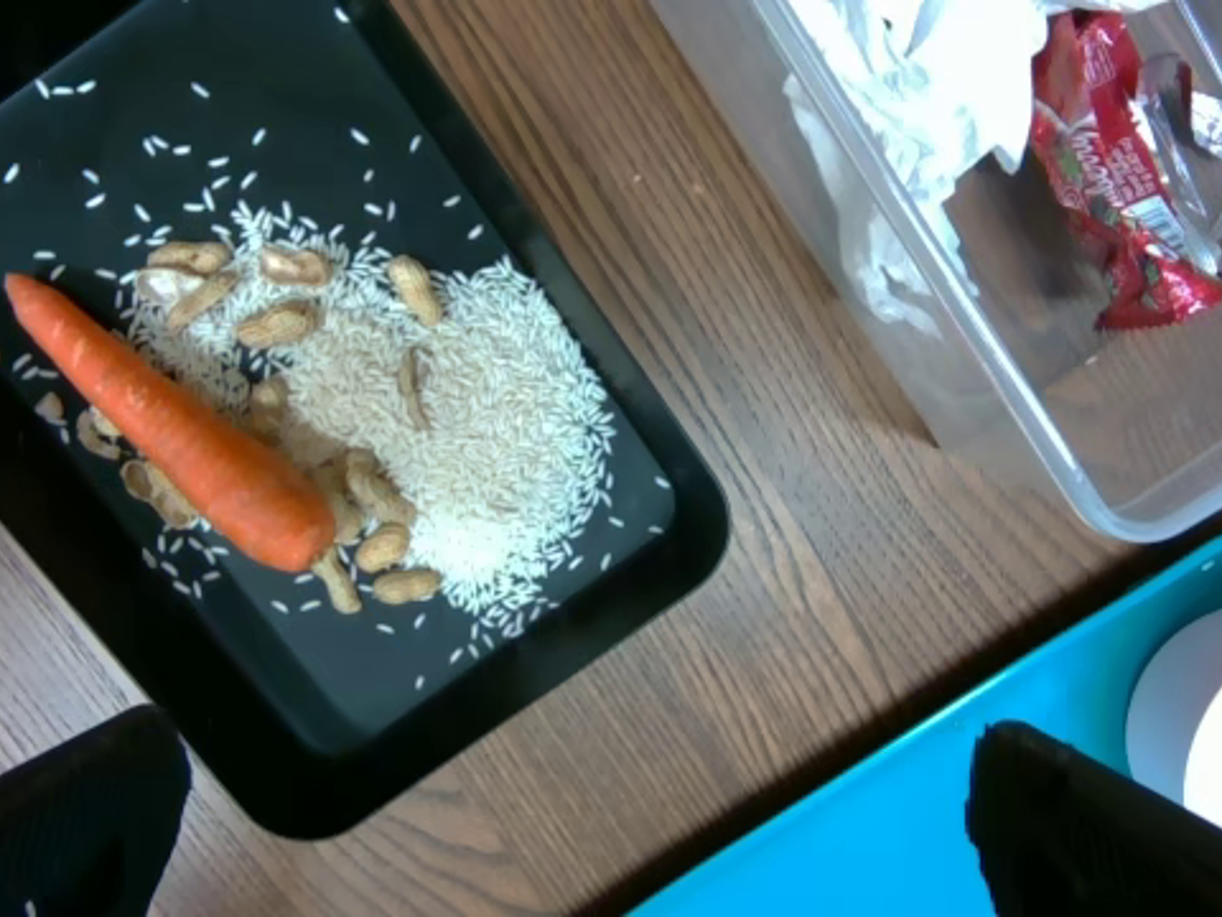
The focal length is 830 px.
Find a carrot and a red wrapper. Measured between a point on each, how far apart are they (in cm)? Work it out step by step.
Carrot: pixel (248, 487), depth ≈ 26.3 cm
Red wrapper: pixel (1090, 143), depth ≈ 25.3 cm
Offset in the image plane ≈ 28.4 cm
Depth offset = 26.3 − 25.3 = 1.0 cm
Straight-line distance = √(offset in the image plane² + depth offset²) = √(28.4² + 1.0²) = 28.4 cm
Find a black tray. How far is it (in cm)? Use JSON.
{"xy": [309, 762], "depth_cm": 30.4}
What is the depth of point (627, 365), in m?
0.29
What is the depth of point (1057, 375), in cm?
31.0
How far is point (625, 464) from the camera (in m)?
0.30
